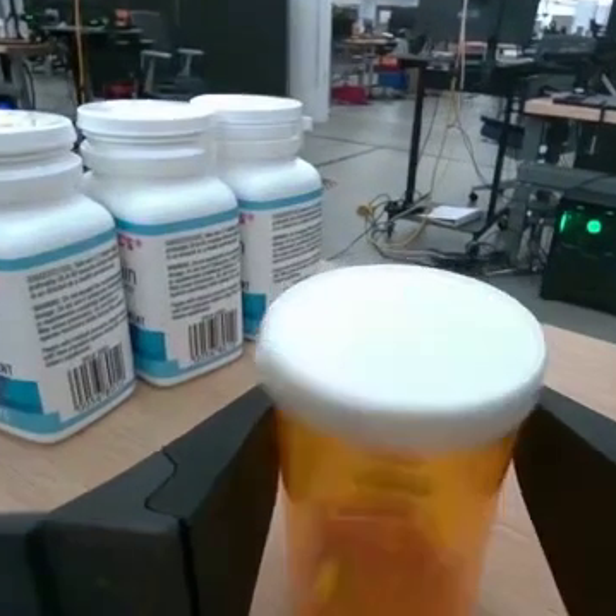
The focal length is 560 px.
A person stands in front of the camera, facing it. Which of their hands, right or left, is farther from the white bottle at <7, 237>? left
If the white cap at <400, 357> and the white bottle at <7, 237> swapped places, which way would the white bottle at <7, 237> have to move across the image, left or right? right
